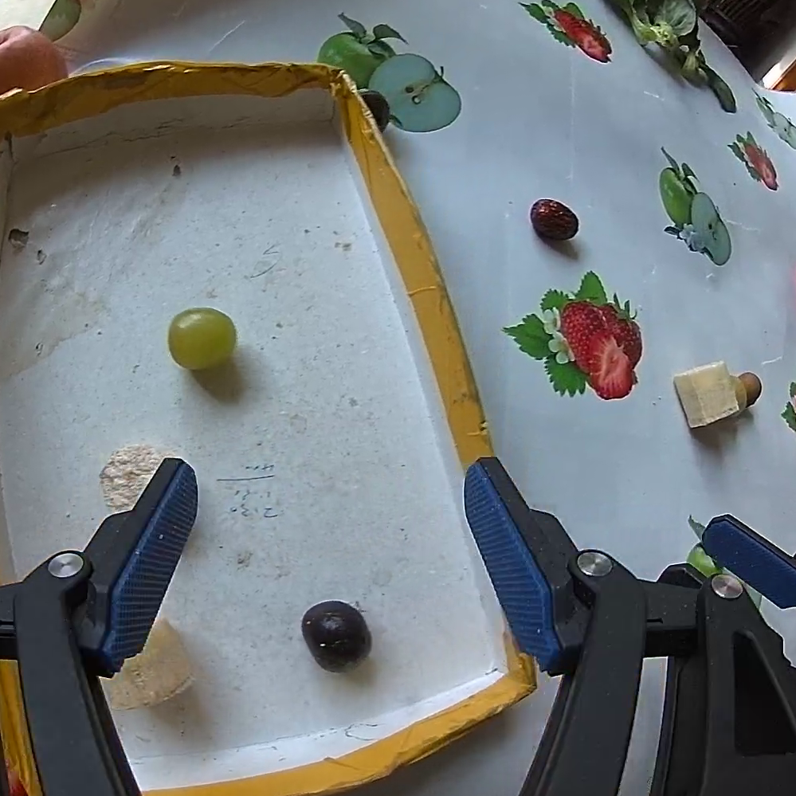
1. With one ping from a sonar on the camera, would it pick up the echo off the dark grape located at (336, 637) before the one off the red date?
yes
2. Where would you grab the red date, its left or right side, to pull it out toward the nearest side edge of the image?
right
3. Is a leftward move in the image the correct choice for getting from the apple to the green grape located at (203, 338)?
no
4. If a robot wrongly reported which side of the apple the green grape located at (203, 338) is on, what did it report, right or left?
left
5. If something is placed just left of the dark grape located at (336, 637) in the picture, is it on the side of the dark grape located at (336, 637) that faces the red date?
no
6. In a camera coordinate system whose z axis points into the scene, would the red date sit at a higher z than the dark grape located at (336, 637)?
yes
